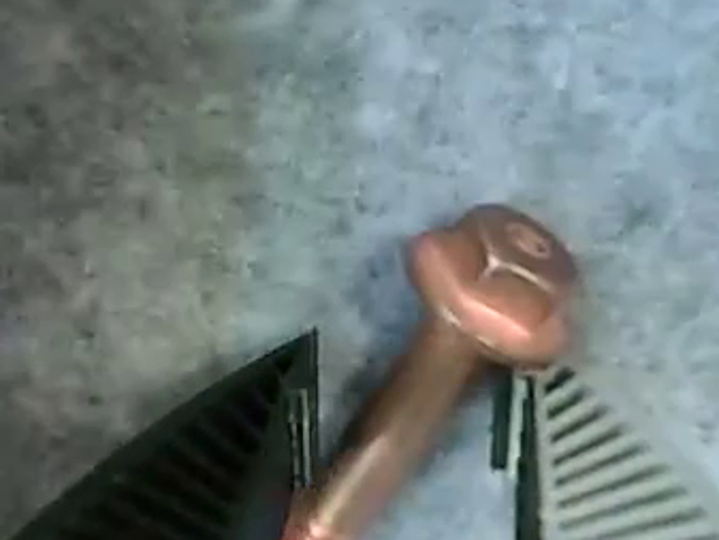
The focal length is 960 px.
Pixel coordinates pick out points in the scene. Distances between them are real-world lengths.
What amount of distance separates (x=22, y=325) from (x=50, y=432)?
0.053 ft

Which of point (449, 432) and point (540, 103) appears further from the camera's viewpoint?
point (449, 432)

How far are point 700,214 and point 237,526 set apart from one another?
0.204ft

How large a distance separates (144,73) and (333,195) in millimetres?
25

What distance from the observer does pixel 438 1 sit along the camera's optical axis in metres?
0.101

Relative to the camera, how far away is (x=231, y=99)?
0.107 metres

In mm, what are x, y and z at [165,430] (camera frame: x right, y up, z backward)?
(-21, -18, -107)

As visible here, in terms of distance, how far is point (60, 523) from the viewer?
0.094 metres

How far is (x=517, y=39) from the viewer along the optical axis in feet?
0.337

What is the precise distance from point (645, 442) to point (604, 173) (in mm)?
30

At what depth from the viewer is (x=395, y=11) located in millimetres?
102

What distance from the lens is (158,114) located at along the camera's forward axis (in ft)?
0.354

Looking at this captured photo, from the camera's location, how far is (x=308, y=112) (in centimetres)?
10.7

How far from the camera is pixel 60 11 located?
4.04 inches

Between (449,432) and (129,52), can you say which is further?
(449,432)

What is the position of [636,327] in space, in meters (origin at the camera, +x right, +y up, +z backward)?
(0.034, -0.007, -0.119)

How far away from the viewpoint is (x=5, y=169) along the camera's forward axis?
11.2 cm

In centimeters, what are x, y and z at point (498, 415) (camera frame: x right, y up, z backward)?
(1.7, -1.8, -12.0)

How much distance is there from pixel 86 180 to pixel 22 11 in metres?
0.020

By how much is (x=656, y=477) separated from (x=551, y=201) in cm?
3.3
